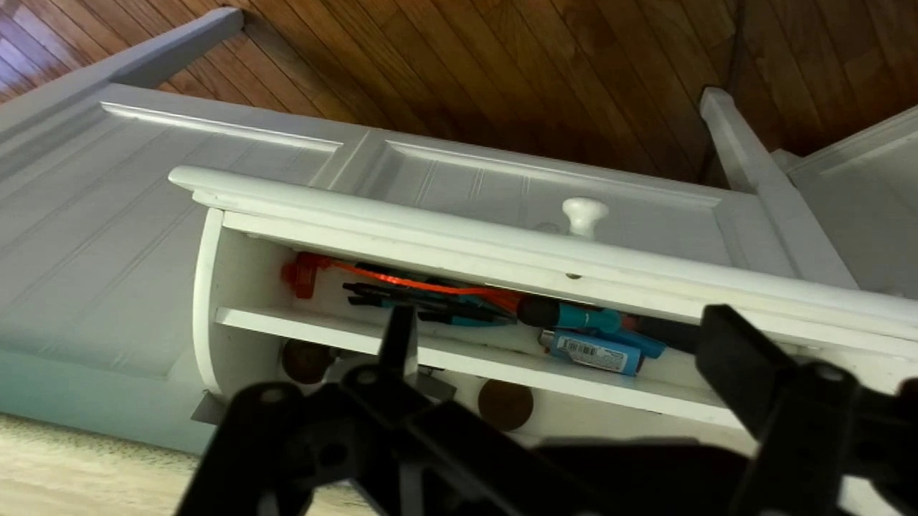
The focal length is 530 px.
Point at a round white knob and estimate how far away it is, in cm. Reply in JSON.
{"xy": [585, 214], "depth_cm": 32.6}
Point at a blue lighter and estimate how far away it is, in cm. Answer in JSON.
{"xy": [594, 352], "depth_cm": 45.0}
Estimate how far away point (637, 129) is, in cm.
116.2
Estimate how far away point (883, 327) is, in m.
0.314
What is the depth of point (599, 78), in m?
1.103
